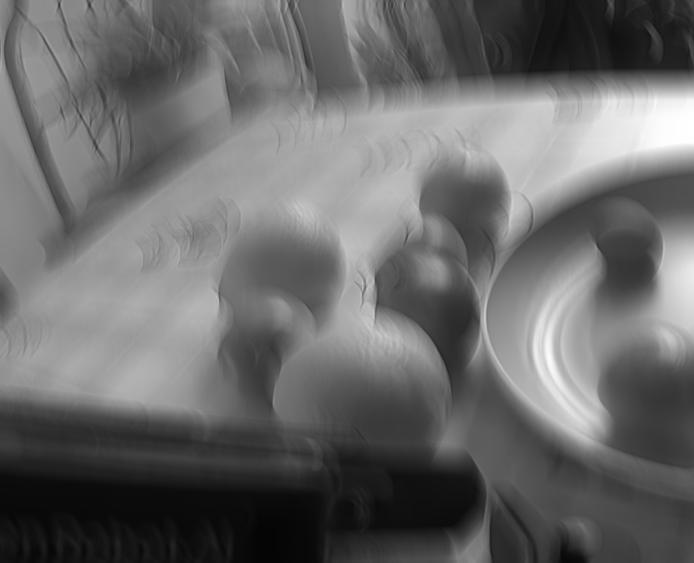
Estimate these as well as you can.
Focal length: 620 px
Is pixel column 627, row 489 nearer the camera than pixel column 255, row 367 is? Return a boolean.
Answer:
True
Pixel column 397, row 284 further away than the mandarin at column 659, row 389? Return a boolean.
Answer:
True
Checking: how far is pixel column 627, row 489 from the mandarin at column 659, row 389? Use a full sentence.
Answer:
Measured point to point, pixel column 627, row 489 and the mandarin at column 659, row 389 are 3.5 centimeters apart.
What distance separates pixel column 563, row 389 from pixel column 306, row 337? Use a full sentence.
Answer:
As the crow flies, pixel column 563, row 389 to pixel column 306, row 337 is 9.1 centimeters.
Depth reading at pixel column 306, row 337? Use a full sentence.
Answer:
The distance between the camera and pixel column 306, row 337 comes out to 21.6 centimeters.
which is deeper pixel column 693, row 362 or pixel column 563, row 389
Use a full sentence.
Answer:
Checking pixel column 693, row 362 against pixel column 563, row 389, the farther from the camera turns out to be pixel column 563, row 389.
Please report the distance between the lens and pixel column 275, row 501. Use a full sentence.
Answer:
The camera is separated from pixel column 275, row 501 by 7.9 centimeters.
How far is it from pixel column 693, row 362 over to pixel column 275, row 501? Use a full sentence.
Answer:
From pixel column 693, row 362 to pixel column 275, row 501 it is 13.9 centimeters.
